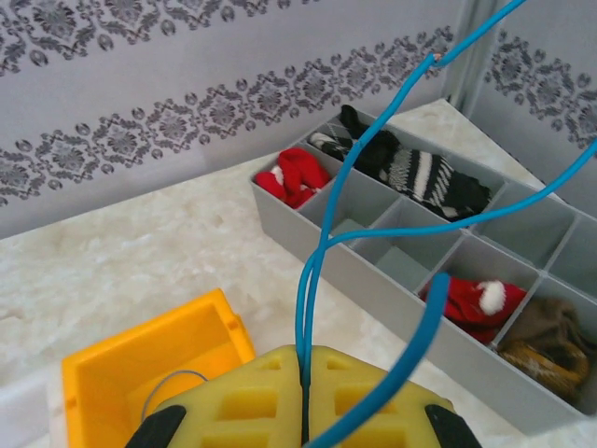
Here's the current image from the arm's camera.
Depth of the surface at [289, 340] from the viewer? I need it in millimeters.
333 millimeters

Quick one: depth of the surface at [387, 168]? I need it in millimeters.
356 millimeters

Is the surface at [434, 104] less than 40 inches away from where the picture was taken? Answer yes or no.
yes

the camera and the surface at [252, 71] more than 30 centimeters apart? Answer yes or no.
yes

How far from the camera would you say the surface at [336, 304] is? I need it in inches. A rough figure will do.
14 inches

